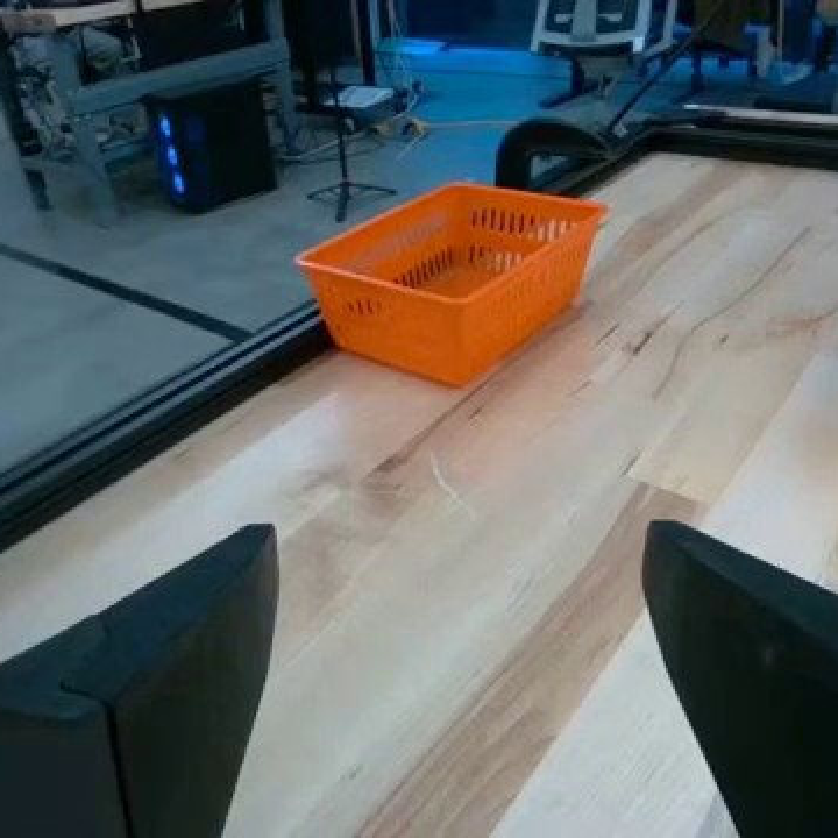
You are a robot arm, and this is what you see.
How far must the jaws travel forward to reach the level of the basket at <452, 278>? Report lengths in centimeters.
40.0cm
